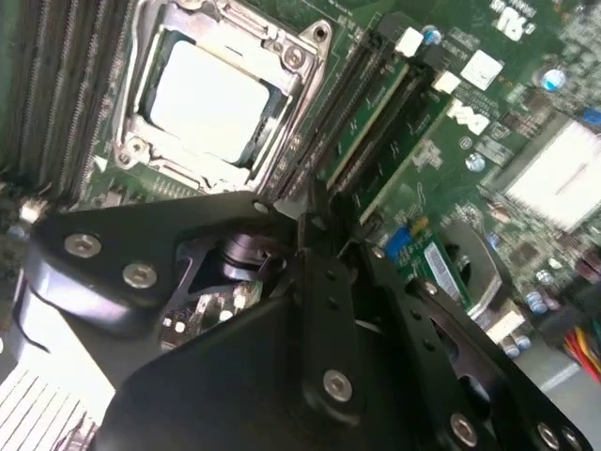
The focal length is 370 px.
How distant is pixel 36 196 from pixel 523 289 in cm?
26.8

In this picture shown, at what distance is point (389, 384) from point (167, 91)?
0.465 feet

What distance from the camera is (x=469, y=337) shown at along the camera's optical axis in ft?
0.345

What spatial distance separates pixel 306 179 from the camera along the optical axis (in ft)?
0.599

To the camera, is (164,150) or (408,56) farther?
(164,150)

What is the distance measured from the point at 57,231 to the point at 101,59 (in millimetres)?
115

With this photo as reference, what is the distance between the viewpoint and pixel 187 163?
176mm

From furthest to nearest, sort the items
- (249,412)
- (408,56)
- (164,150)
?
(164,150)
(408,56)
(249,412)

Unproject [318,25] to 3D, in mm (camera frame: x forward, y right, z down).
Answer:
(148, 8, -79)

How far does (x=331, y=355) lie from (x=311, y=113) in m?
0.121

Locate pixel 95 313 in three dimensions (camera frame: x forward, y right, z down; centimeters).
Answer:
(6.9, -3.8, 1.7)

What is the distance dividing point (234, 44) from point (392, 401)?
0.138 m

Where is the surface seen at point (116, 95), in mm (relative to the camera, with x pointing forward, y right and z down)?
(165, -82, -57)

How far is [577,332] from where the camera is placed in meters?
0.199

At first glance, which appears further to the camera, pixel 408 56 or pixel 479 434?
pixel 408 56

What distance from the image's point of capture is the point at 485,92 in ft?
0.527

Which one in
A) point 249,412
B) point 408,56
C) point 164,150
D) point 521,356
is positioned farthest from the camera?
point 521,356

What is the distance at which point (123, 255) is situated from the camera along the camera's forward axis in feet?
0.250

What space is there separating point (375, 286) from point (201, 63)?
0.370 feet

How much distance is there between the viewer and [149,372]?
0.060 m

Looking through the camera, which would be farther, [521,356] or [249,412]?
[521,356]

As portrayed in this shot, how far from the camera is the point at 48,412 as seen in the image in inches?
7.35

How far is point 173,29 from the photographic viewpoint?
0.481 feet
